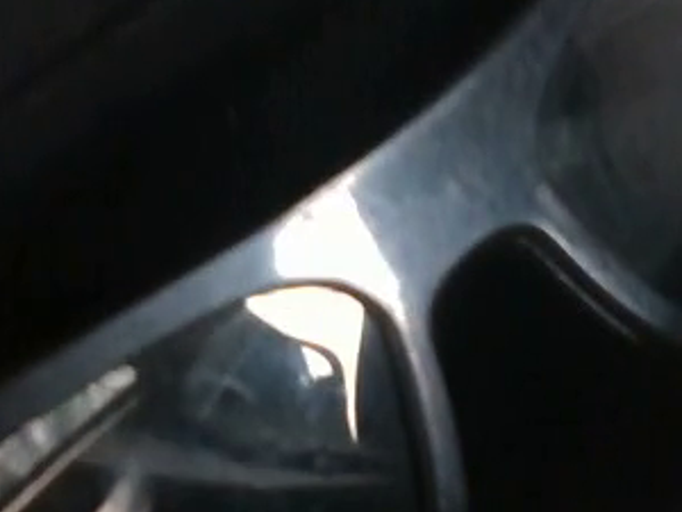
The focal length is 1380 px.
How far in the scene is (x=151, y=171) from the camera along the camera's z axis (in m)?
0.102

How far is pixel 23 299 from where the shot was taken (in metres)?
0.099

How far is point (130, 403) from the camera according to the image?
0.305 ft

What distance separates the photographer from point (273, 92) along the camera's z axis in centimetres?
10.5

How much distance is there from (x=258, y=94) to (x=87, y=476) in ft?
0.105

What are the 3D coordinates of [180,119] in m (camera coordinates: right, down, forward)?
(-0.012, -0.010, 0.104)

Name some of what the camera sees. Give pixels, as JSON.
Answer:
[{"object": "glasses", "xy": [353, 249]}]

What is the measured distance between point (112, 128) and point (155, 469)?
26mm

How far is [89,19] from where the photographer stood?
0.341 feet

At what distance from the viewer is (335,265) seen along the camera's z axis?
0.098 meters

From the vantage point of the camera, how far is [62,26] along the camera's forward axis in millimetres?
103

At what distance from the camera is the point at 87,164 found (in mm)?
102

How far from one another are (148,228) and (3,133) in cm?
1.3

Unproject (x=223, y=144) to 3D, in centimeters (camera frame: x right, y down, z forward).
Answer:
(-0.9, -0.8, 10.4)
